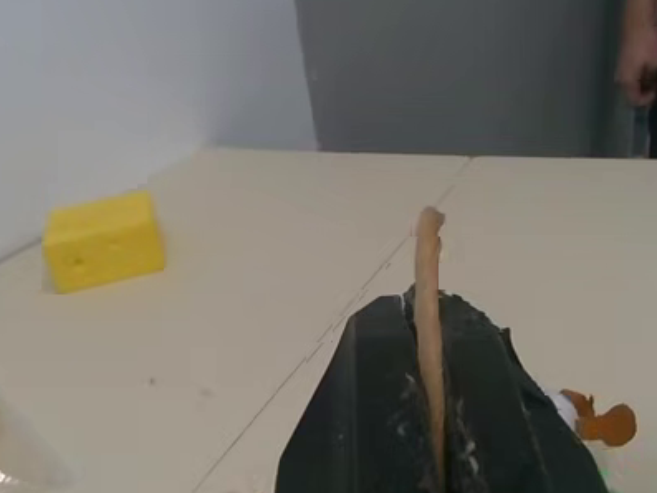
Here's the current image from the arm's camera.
Work out whether pixel (171, 464) or pixel (470, 487) is the more distant one.
(A) pixel (470, 487)
(B) pixel (171, 464)
Answer: B
Which of the two, pixel (146, 381) or pixel (303, 60), is further from the camera?
(A) pixel (303, 60)
(B) pixel (146, 381)
Answer: A
Camera-to-pixel (191, 382) range?
(A) 833 mm
(B) 428 mm
Answer: B
From pixel (303, 60), how far is pixel (502, 392)?
(A) 1770 mm
(B) 1103 mm
Answer: B
Does pixel (63, 477) fall at a range of less than 170 mm from the camera?
(A) No
(B) Yes
Answer: A
What's the spatial distance between pixel (146, 381) and pixel (63, 477)?
(A) 329 mm
(B) 44 mm
(C) 168 mm
(D) 86 mm
Answer: D
Give me the depth of pixel (502, 392).
(A) 44 mm
(B) 29 mm
(C) 67 mm
(D) 100 mm
Answer: C
Please estimate how far pixel (191, 382) lies from pixel (470, 487).
(A) 390 mm
(B) 829 mm
Answer: A
